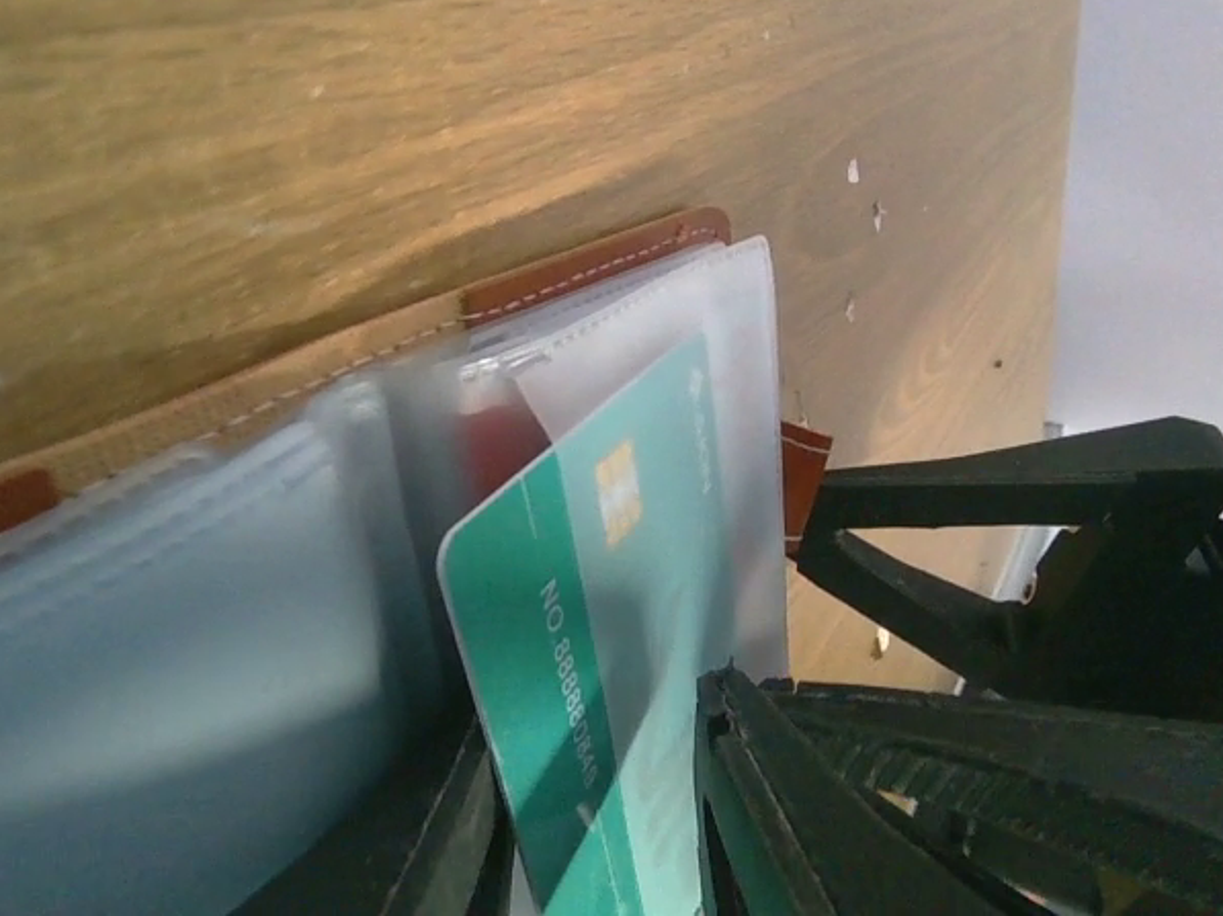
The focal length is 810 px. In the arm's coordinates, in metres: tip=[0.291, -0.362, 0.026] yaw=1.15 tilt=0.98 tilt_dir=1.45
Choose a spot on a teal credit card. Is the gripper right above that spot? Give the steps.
Teal credit card: pixel (586, 578)
Where the gripper would land: (605, 721)
Offset right in the image ≈ -0.006 m
Offset up in the image ≈ 0.020 m
Image right, in the arm's axes = (cos(yaw), sin(yaw)) = (cos(1.15), sin(1.15)) = (0.408, 0.913)
Image up, in the arm's axes = (-sin(yaw), cos(yaw)) = (-0.913, 0.408)
Move = offset right * image right + offset up * image up = -0.006 * (0.408, 0.913) + 0.020 * (-0.913, 0.408) = (-0.021, 0.003) m
New position = tip + move = (0.291, -0.362) + (-0.021, 0.003) = (0.270, -0.359) m
Distance to move = sqrt((-0.021)^2 + 0.003^2) = 0.021 m
Lined up (within 0.02 m)? 0.021 >= 0.02, so no
